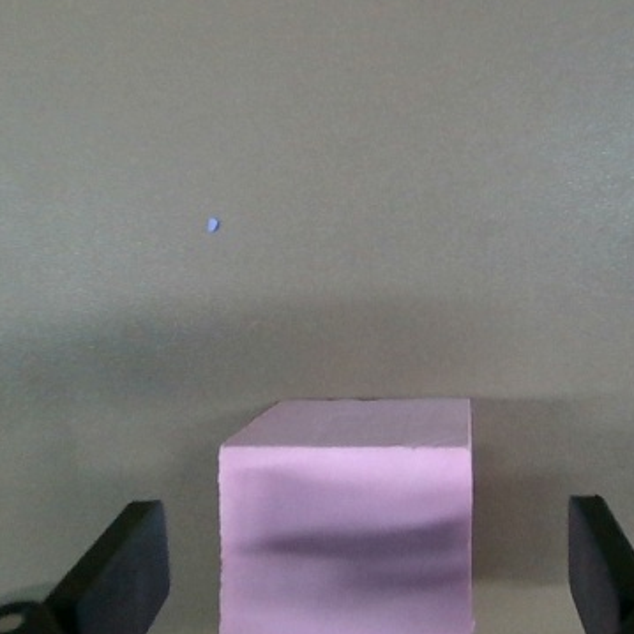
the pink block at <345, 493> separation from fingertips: 0.3 inches.
